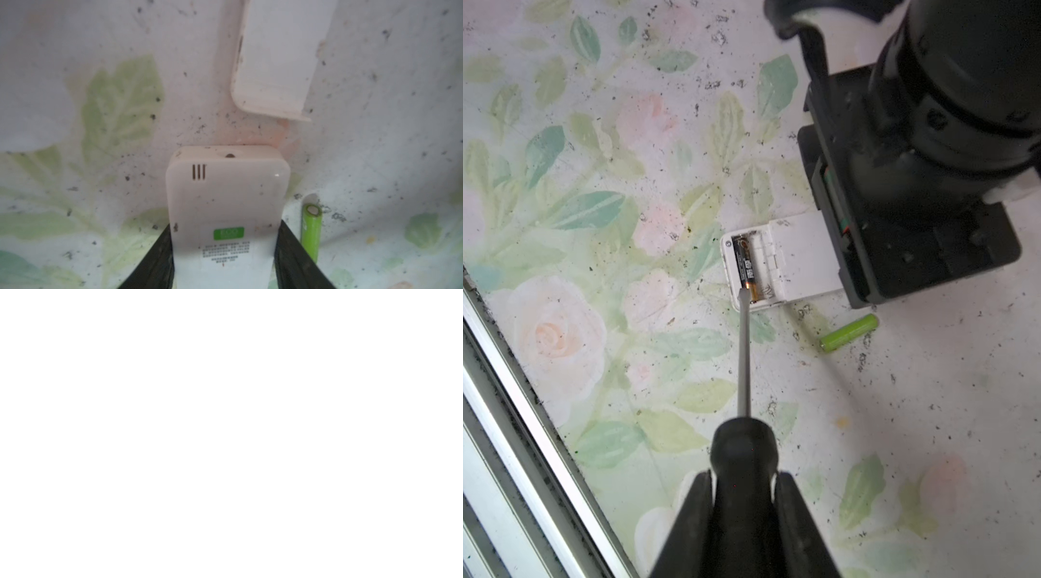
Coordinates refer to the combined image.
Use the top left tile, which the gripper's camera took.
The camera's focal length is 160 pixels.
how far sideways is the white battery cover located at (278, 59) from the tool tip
Approximately 2.2 cm right.
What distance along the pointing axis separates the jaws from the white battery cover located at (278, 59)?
1.1 cm ahead.
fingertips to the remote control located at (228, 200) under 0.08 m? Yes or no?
yes
